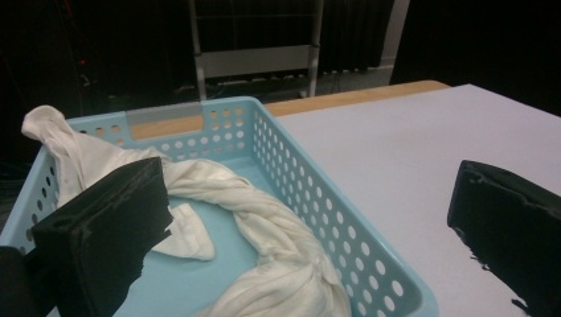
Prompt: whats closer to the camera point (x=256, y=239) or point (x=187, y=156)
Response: point (x=256, y=239)

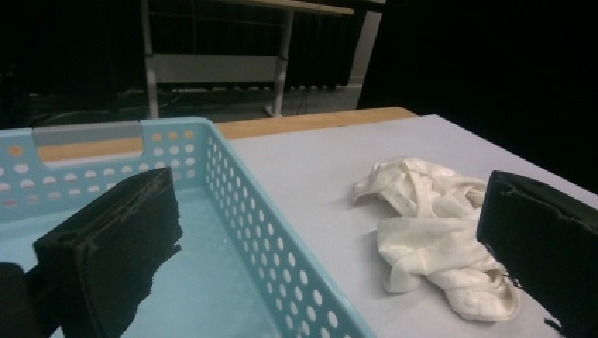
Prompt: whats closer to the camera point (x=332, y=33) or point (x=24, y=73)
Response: point (x=24, y=73)

